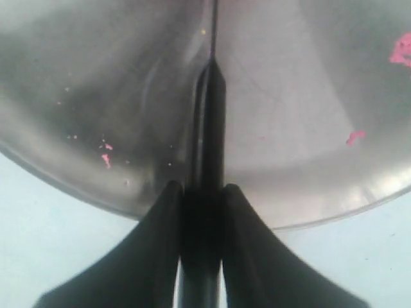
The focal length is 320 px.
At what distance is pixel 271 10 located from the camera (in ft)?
0.388

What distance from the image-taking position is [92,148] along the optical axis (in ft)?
0.429

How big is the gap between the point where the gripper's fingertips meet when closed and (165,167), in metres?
0.029

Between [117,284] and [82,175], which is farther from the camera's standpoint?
[82,175]

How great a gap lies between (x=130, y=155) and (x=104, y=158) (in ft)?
0.036

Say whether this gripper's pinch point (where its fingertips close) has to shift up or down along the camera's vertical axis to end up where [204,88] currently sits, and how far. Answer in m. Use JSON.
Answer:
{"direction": "up", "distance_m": 0.052}

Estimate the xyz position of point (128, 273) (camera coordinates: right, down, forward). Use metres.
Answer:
(-0.016, 0.028, 0.066)

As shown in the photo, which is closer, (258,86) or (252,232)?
(252,232)

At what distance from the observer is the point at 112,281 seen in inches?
2.49

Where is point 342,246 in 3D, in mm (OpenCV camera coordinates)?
(72, 56, 167)

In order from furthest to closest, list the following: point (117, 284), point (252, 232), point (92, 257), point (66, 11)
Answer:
point (92, 257), point (66, 11), point (252, 232), point (117, 284)

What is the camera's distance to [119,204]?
13.8cm

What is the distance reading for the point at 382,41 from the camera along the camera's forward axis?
4.96 inches

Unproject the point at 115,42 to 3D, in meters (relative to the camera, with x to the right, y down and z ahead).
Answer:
(-0.033, -0.036, 0.119)

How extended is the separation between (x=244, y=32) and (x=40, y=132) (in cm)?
8.9

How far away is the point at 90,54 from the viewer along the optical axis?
0.120 m

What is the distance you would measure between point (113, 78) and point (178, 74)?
25mm

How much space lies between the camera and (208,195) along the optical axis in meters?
0.110

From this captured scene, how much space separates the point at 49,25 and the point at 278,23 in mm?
84

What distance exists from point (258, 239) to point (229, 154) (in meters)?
0.060

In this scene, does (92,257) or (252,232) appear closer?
(252,232)

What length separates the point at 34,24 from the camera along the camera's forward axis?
0.114 m

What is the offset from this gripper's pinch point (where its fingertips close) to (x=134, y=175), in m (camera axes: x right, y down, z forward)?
(-0.029, -0.016, 0.015)

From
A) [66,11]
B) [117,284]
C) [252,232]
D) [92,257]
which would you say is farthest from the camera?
[92,257]

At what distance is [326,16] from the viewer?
0.121 metres

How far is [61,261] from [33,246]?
0.015 meters

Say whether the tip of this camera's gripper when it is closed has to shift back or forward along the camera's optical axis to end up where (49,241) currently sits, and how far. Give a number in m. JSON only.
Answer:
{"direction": "forward", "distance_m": 0.030}
